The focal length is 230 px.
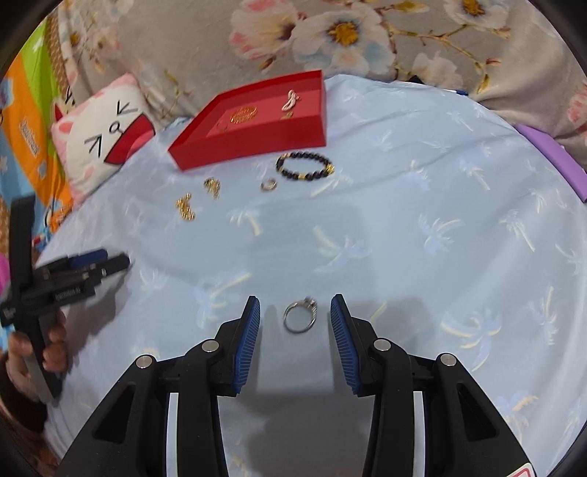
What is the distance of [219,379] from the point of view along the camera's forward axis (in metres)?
0.061

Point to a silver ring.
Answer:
[300, 316]

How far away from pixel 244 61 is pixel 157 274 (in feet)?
1.752

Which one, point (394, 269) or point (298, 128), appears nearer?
point (394, 269)

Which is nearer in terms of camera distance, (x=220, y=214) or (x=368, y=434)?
(x=368, y=434)

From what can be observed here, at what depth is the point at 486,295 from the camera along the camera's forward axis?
11.4 cm

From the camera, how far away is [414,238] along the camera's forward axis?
0.523ft

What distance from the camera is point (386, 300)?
5.29 inches

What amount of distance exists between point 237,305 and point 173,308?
0.059 meters

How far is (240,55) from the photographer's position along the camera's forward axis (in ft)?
1.304

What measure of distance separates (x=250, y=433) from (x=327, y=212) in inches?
7.01

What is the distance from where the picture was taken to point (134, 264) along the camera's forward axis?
0.208m

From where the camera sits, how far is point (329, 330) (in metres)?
0.130

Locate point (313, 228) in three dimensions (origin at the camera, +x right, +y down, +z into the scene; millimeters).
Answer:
(15, -15, 187)

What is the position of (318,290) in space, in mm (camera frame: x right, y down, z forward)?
(16, 29, 150)

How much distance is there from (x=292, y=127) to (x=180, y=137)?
0.206m

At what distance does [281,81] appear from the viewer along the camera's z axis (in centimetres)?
38.9

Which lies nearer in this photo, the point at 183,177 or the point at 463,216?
the point at 463,216
